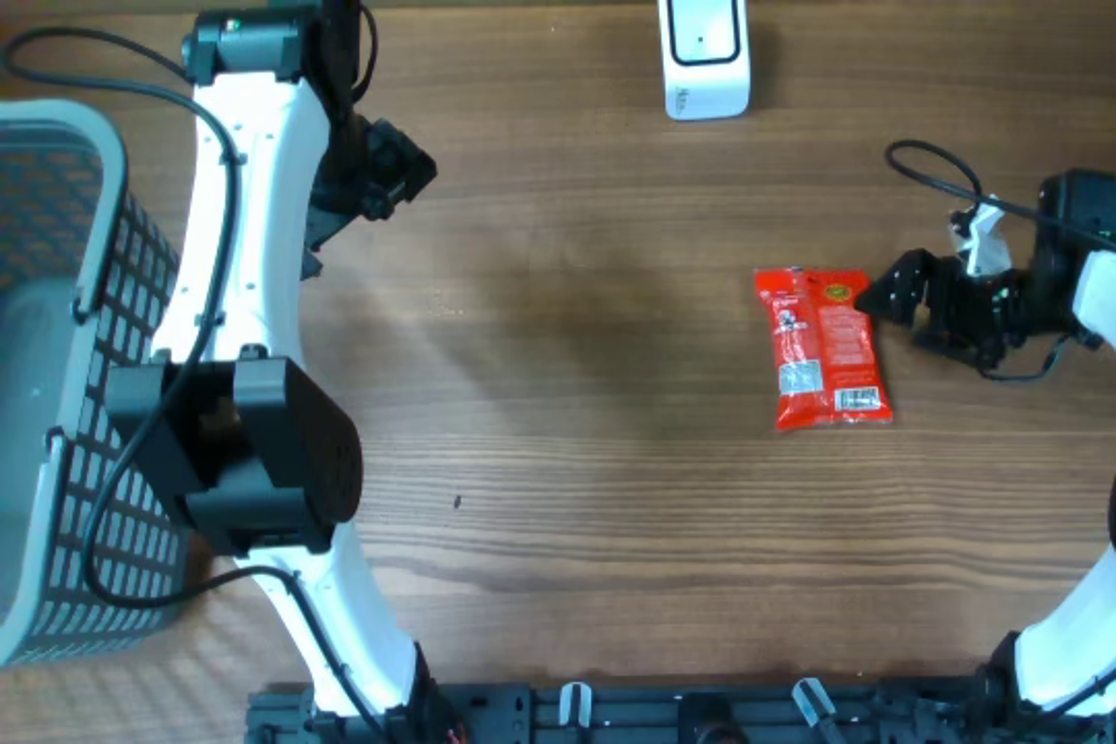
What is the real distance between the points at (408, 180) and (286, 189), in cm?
21.7
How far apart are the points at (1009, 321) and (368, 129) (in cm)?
54.4
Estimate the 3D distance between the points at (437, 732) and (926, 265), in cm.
55.5
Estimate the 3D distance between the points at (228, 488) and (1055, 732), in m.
0.586
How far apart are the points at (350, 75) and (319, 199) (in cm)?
12.3
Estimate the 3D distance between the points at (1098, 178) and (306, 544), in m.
0.646
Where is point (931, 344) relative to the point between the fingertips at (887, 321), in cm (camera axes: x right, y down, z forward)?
4.6, 2.2, 1.2
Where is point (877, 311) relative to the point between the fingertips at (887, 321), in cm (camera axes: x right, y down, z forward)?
-2.4, -0.6, -6.2
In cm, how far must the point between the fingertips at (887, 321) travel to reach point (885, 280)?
7.1
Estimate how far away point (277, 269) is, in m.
0.503
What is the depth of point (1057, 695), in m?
0.649
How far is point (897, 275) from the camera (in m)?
0.847
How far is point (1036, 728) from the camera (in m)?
0.687
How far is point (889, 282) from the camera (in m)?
0.855
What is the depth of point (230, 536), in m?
0.530
